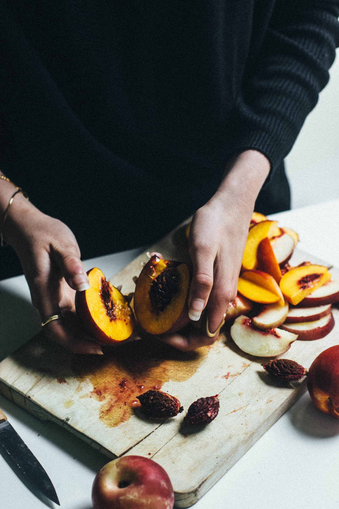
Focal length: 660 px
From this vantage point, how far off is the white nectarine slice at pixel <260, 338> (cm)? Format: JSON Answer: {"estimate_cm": 59.2}
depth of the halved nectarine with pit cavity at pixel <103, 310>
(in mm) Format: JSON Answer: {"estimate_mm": 569}
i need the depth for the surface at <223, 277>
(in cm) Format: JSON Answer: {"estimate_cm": 58.2}
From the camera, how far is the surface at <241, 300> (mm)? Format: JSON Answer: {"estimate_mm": 626}
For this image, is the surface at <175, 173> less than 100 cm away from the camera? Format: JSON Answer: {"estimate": true}
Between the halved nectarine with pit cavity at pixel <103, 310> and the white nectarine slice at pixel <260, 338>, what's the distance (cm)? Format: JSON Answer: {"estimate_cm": 14.2}
